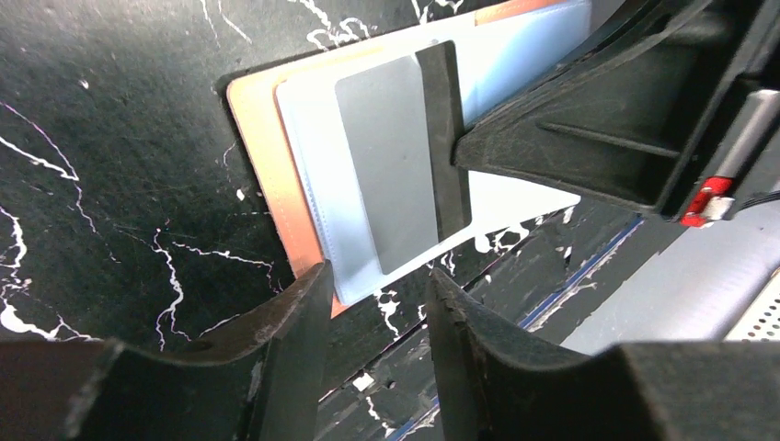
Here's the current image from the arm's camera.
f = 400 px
**Question:** Looking down from my wrist, is the card holder @ column 262, row 148 off to my left? (Y/N)
**Answer:** Y.

**Question:** My fingers vs the silver-grey credit card @ column 391, row 161: how far apart, left to right in centimetres? Digits only. Count right as positive.
**Answer:** +0.6

**Question:** Suppose you drive the end effector forward by 2cm. Would you still come up short of the silver-grey credit card @ column 391, row 161? (Y/N)
**Answer:** Y.

**Question:** how far do the fingers have to go forward to get to the card holder @ column 262, row 148
(in centimetres) Digits only.
**Answer:** 2.4

